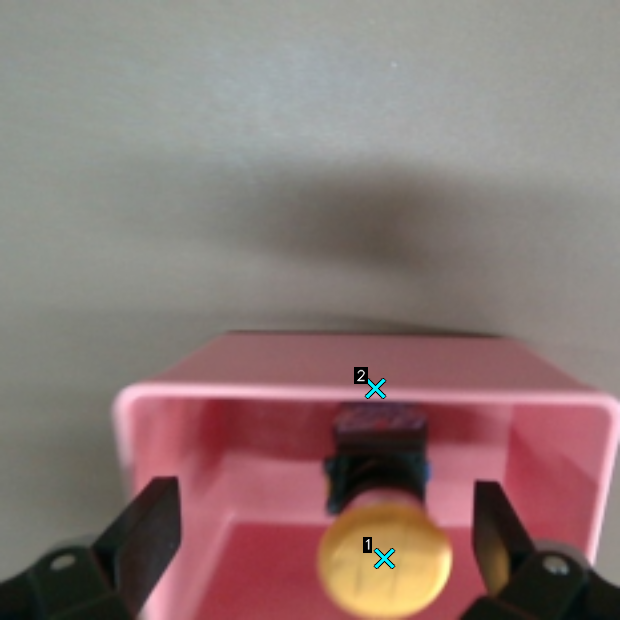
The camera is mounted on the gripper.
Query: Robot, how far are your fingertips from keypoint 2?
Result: 4.3 cm
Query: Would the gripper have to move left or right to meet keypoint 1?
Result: Right
